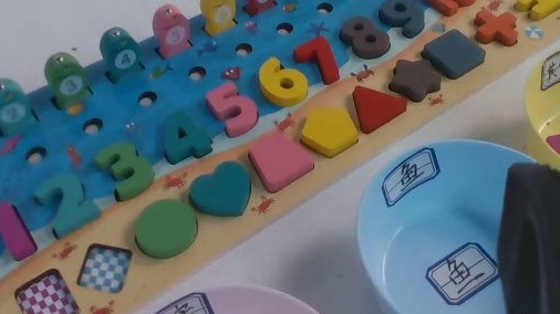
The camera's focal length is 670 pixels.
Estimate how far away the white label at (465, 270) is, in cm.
37.8
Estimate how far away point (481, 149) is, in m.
0.366
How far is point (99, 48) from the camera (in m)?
0.497
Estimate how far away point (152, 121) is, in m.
0.444
